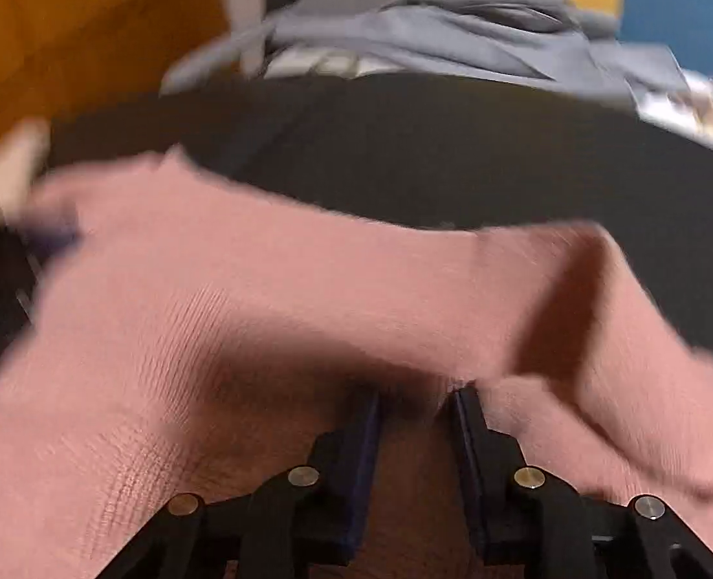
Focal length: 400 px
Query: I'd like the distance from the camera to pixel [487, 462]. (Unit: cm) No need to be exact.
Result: roughly 8 cm
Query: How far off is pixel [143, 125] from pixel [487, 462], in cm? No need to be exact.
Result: roughly 57 cm
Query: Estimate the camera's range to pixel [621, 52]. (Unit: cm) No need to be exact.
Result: roughly 49 cm
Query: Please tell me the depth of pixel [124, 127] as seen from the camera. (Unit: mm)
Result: roughly 485 mm
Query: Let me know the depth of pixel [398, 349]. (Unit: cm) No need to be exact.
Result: roughly 13 cm
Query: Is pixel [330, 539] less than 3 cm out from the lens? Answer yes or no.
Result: no
